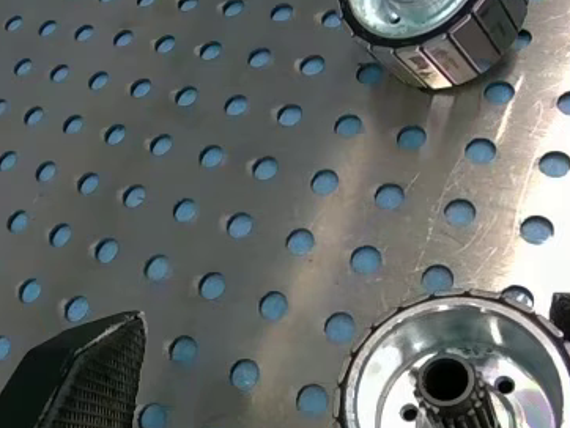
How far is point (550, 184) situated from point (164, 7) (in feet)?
0.439

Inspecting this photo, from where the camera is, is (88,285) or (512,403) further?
(88,285)

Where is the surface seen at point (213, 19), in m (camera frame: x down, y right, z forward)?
(-0.060, -0.022, 0.194)

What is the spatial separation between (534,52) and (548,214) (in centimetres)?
4.4

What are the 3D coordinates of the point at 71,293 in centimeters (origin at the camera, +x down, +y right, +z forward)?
(2.1, -5.6, 16.3)

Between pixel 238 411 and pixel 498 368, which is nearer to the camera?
pixel 498 368

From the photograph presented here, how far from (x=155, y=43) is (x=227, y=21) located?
0.025 meters

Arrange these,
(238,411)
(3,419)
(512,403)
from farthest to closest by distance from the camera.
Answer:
(238,411) > (512,403) > (3,419)

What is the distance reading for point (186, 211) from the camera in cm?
16.3

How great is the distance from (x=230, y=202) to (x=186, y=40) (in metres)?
0.063

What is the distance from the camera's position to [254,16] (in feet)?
0.618

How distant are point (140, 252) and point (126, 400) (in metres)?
0.071

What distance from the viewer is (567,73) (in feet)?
0.473

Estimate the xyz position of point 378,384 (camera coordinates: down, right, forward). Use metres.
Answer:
(0.027, 0.015, 0.098)

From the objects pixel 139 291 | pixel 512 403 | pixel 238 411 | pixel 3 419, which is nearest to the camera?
pixel 3 419

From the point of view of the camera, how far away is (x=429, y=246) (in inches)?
5.35

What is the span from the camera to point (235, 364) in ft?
0.450

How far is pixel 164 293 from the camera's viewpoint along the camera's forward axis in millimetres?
153

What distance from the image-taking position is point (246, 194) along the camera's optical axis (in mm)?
159

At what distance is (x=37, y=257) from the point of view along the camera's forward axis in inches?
6.80

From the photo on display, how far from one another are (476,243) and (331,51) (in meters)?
0.071

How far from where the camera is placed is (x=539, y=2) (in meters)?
0.155
